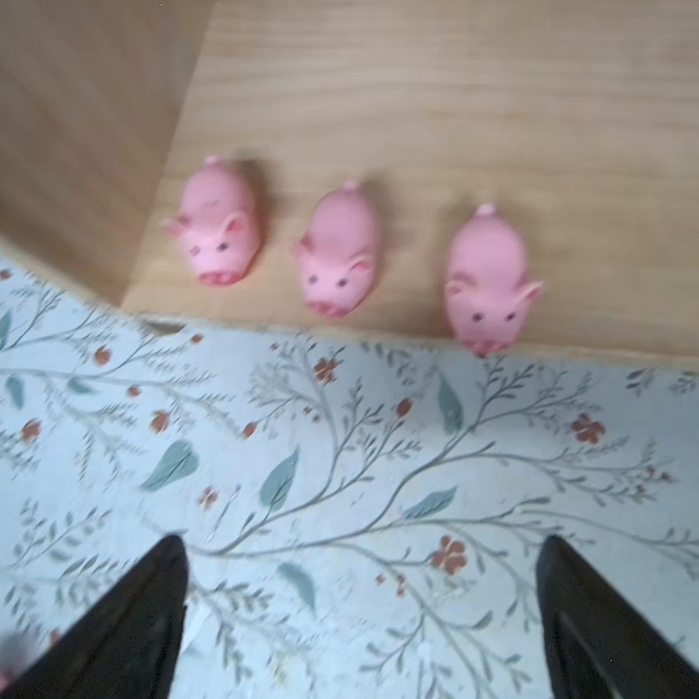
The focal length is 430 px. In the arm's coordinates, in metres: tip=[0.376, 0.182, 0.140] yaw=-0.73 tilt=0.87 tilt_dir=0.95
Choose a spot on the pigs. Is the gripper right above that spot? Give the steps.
Pigs: at (341, 256)
Spot straight below the gripper: (390, 529)
Gap right in the image ~ -0.010 m
Gap up in the image ~ 0.090 m
Image right, in the arm's axes = (cos(yaw), sin(yaw)) = (cos(-0.73), sin(-0.73)) = (0.745, -0.667)
Image up, in the arm's axes = (-sin(yaw), cos(yaw)) = (0.667, 0.745)
Move = gap right * image right + gap up * image up = -0.010 * (0.745, -0.667) + 0.090 * (0.667, 0.745) = (0.053, 0.074) m
Goal = tip + move = (0.376, 0.182) + (0.053, 0.074) = (0.429, 0.256) m
Length of the move = sqrt(0.053**2 + 0.074**2) = 0.091 m
Lined up (within 0.02 m)? 0.091 >= 0.02, so no
